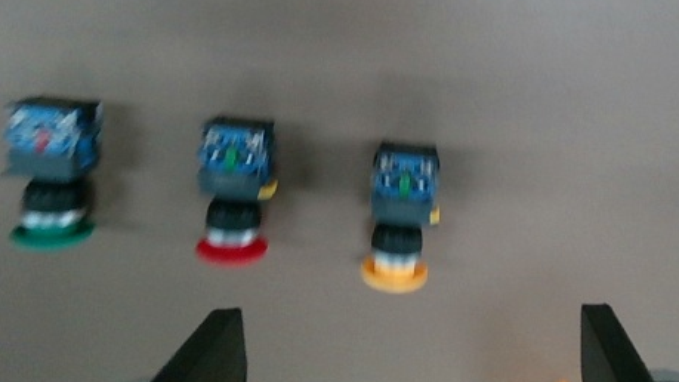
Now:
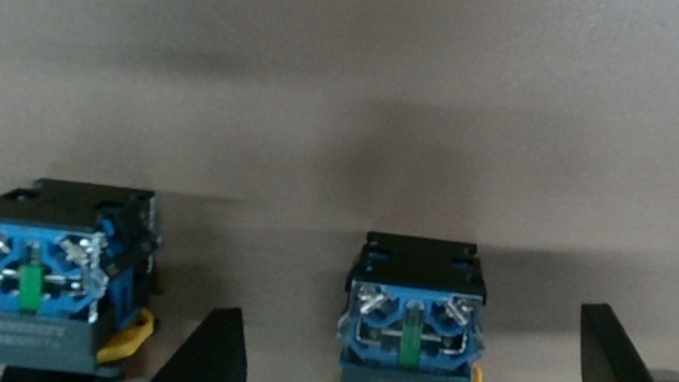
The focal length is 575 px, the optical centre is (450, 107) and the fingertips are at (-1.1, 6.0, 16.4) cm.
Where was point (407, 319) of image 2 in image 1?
[403, 174]
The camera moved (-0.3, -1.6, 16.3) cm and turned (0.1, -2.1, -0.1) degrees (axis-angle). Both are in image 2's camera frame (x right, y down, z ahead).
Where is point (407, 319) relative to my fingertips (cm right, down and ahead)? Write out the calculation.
Same point in image 1: (403, 174)
Lens distortion: small
Corrected for the turn = (403, 174) rotated by (-0.1, 2.1, 0.1) degrees = (424, 175)
Shift in y = 175 - 319 = -144 px
Pixels from centre = 175 - 107 = 68 px
Depth = (focal length × move down - pixels from centre × move ahead) / shift = (575 × (-1.6) - 68 × 16.3) / (-144) = (-920 - 1108.4) / (-144) = -2028.4 / (-144) = 14.1 cm
Right of the camera = (x - centre x) × depth / focal length = (407 - 450) × 14.1 / 575 = -1.1 cm
Down from the camera = (y - centre y) × depth / focal length = (319 - 107) × 14.1 / 575 = 5.2 cm
Offset = (right, down, depth) - fingertips = (-1.1, 5.2, 14.1) - (-1.1, 6.0, 16.4) = (0.0, -0.8, -2.3) cm
Between the fingers? maybe
